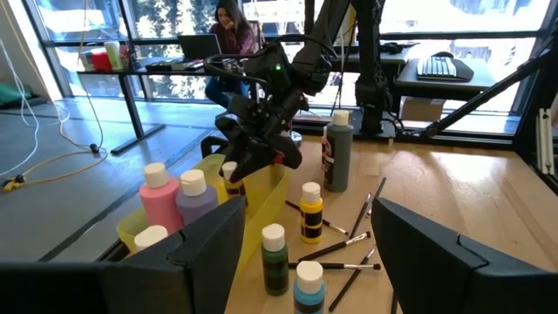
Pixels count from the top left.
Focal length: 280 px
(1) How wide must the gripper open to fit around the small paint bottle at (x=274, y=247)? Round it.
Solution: 3 cm
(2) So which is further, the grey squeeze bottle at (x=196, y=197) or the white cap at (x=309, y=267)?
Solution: The grey squeeze bottle
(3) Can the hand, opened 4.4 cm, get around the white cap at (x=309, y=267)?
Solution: Yes
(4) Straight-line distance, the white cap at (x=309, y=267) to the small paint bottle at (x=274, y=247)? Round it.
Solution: 6 cm
